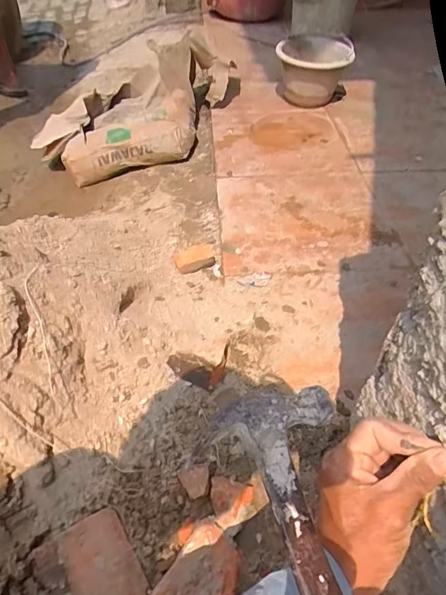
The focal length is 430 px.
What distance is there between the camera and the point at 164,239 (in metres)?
1.043

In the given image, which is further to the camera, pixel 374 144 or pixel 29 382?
pixel 374 144

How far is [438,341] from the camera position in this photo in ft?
1.049

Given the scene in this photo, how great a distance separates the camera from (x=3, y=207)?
5.051 feet

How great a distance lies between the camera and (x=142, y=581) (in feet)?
1.654

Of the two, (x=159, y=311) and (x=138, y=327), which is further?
(x=159, y=311)

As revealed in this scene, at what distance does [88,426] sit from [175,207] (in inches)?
28.18

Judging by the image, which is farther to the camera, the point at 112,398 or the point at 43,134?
the point at 43,134

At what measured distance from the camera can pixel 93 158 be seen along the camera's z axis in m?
1.316

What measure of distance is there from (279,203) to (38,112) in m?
1.816

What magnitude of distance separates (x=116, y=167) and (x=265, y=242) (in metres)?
0.630

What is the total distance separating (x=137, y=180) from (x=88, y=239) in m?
0.561

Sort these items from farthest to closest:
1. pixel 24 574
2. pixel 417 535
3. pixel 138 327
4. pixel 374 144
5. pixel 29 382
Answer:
1. pixel 374 144
2. pixel 138 327
3. pixel 29 382
4. pixel 24 574
5. pixel 417 535

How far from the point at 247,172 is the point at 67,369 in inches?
32.83

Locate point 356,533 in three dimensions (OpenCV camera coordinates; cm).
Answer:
(9.3, 16.5, 30.3)

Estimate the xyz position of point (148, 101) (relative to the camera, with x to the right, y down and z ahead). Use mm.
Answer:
(-308, -808, 1787)

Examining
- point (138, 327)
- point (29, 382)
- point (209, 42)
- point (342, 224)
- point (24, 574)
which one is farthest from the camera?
point (209, 42)

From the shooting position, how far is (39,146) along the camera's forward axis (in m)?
1.560

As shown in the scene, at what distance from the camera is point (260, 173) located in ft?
4.061

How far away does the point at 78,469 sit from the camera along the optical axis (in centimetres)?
56.2

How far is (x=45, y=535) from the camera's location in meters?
0.506

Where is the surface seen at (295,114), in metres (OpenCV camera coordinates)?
(0.254, -0.639, 1.513)

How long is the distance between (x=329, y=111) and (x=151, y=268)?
103.0 cm
